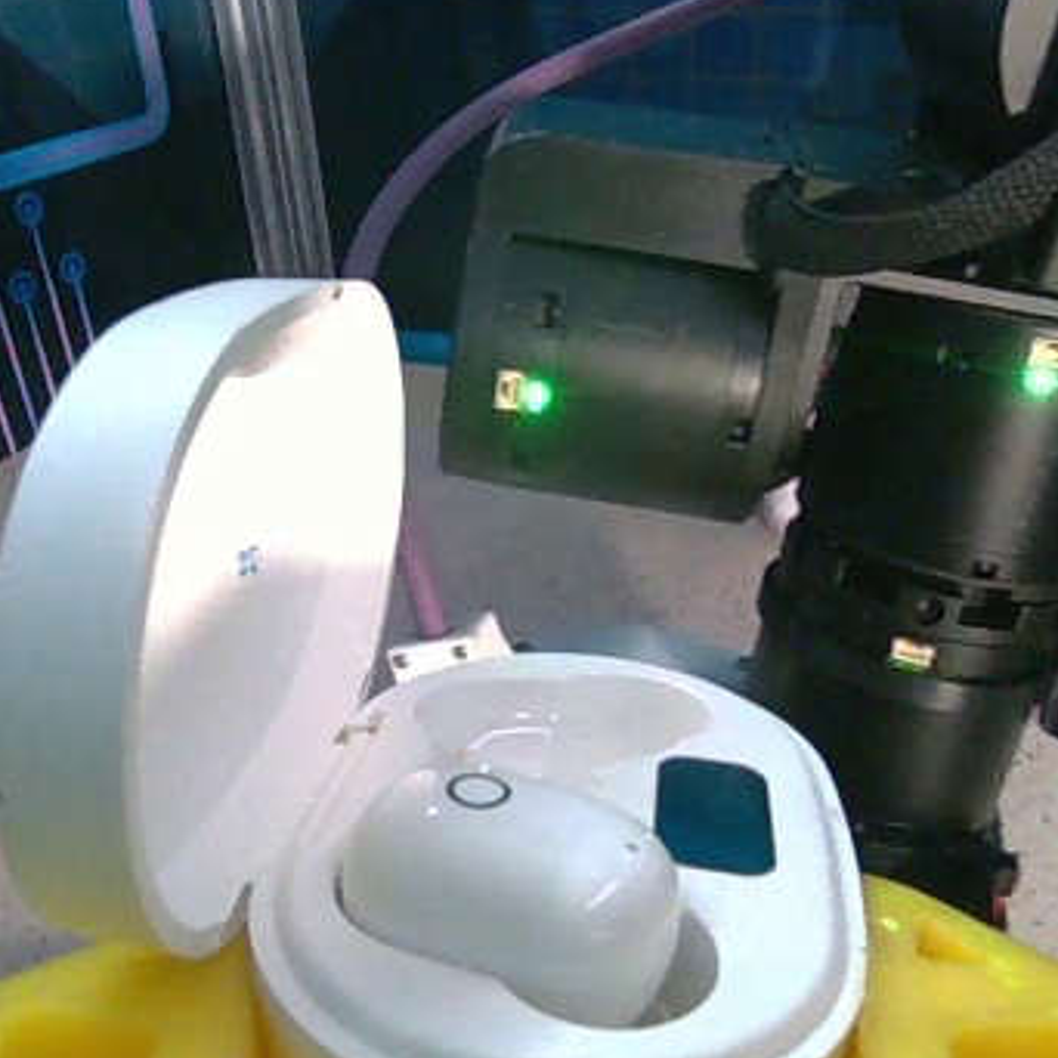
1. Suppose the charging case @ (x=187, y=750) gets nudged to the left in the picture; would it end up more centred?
no
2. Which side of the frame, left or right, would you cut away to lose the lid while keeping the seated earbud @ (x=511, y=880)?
left
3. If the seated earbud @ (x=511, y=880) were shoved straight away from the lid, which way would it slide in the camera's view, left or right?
right
